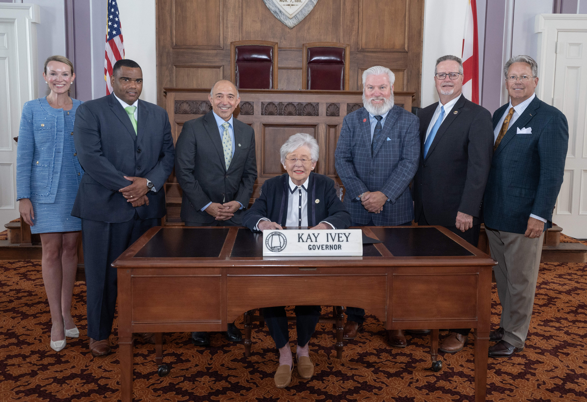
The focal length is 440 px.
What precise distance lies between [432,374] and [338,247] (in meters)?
1.06

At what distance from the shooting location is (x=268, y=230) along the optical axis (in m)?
1.81

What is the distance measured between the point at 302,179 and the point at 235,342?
3.76 feet

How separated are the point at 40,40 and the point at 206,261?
529cm

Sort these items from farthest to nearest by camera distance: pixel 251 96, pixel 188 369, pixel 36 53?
1. pixel 36 53
2. pixel 251 96
3. pixel 188 369

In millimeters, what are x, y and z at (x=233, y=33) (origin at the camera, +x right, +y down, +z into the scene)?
(-799, -2217, 5844)

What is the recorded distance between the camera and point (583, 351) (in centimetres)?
264

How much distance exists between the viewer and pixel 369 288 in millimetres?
1779

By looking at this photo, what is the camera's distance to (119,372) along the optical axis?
233cm

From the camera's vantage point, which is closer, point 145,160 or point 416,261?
point 416,261

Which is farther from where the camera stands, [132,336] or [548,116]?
[548,116]

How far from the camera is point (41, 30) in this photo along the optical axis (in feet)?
18.2

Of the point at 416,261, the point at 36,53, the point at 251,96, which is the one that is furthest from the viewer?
the point at 36,53

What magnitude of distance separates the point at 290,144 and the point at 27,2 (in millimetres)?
5133

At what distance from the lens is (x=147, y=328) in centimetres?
174

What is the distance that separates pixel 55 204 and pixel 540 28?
18.8ft

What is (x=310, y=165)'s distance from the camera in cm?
235

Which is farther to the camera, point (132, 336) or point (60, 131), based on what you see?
point (60, 131)

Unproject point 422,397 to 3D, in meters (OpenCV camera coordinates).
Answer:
(0.62, 0.94, 2.11)

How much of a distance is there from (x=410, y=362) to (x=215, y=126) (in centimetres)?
183

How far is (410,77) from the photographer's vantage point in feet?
19.5

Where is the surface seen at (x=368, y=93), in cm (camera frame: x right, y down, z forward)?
(47, -66, 273)

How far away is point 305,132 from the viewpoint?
14.3 ft
